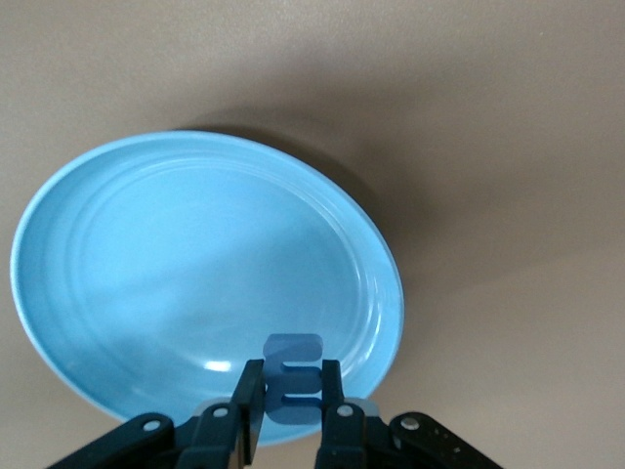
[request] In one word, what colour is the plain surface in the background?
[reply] Beige
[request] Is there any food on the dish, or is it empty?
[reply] The dish is empty.
[request] Which is nearer in depth, the round blue shallow plate at pixel (146, 275) or the spot at pixel (251, 17)? Tell me briefly.
[reply] The spot at pixel (251, 17), it seems.
[request] What's the as-the-crow-flies distance from the spot at pixel (574, 258) to the spot at pixel (251, 17)? Tell me briefly.
[reply] roughly 203 millimetres
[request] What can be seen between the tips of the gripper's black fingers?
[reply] A bluish-grey piece with wavy, slotted edges
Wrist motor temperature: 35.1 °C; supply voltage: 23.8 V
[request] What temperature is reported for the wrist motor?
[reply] 35.1 °C
[request] The spot at pixel (8, 155) is how far from the round blue shallow plate at pixel (146, 275)? Tell me briefly.
[reply] approx 86 millimetres
